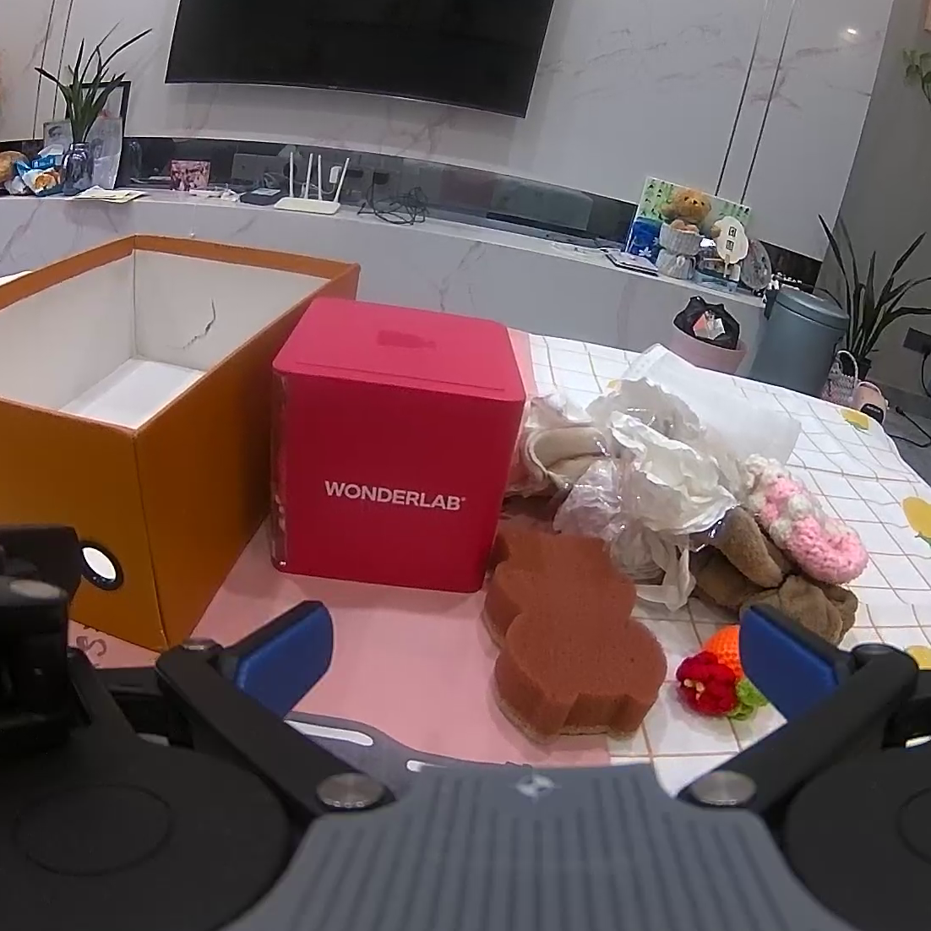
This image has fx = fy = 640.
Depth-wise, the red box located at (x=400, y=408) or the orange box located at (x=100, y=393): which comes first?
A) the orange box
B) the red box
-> B) the red box
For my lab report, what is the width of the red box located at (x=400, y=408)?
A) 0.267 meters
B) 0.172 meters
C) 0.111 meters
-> C) 0.111 meters
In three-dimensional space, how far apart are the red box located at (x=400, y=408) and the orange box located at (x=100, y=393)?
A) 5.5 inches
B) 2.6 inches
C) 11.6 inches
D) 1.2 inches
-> C) 11.6 inches
